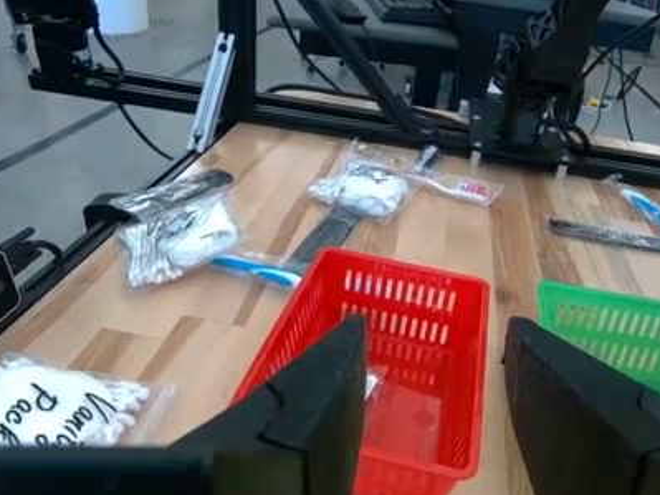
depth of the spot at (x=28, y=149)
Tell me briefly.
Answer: The distance between the lens and the spot at (x=28, y=149) is 257.0 centimetres.
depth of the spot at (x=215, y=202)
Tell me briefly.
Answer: The distance between the lens and the spot at (x=215, y=202) is 45.4 centimetres.
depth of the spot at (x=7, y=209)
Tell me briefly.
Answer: The distance between the lens and the spot at (x=7, y=209) is 212.0 centimetres.
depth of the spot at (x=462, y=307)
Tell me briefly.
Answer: The distance between the lens and the spot at (x=462, y=307) is 34.0 centimetres.
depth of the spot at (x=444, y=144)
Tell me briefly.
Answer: The distance between the lens and the spot at (x=444, y=144) is 66.2 centimetres.
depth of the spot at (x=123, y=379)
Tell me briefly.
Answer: The distance between the lens and the spot at (x=123, y=379) is 32.9 centimetres.
